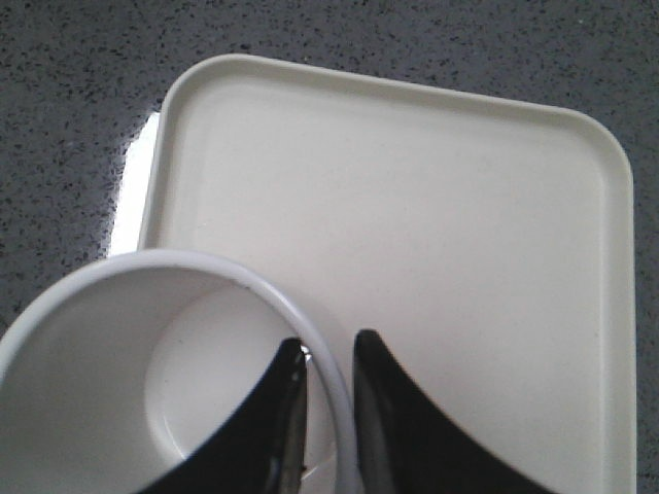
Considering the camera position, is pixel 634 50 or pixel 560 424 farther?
pixel 634 50

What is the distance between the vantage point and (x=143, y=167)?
224 millimetres

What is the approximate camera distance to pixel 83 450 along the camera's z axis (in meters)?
0.14

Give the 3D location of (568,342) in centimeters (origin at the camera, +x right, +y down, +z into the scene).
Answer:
(11.3, 5.0, 23.7)

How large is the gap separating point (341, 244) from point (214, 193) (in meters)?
0.06

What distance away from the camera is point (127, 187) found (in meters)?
0.22

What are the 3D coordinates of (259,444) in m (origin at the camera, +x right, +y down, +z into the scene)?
(-0.009, 0.030, 0.072)

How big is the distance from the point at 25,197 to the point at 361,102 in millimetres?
153

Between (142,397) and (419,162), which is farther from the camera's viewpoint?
(419,162)

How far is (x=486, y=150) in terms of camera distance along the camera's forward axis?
249 mm

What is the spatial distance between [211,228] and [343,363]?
83 mm

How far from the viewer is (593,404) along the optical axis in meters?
0.23

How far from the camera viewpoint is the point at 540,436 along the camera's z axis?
0.747ft

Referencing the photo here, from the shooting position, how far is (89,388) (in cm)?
14.9

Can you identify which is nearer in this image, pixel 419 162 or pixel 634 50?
pixel 419 162

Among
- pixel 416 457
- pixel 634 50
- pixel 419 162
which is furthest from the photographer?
pixel 634 50

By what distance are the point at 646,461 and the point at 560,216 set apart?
119 mm

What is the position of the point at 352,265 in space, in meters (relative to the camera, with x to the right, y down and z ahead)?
(0.012, 0.014, 0.229)

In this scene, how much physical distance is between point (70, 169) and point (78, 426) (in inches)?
4.67

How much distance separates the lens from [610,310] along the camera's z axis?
0.787ft

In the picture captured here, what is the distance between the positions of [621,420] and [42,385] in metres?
0.23

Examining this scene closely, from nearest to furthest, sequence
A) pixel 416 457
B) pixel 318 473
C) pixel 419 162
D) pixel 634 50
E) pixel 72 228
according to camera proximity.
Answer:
pixel 416 457 → pixel 318 473 → pixel 72 228 → pixel 419 162 → pixel 634 50

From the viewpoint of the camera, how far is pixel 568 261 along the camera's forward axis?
244 millimetres
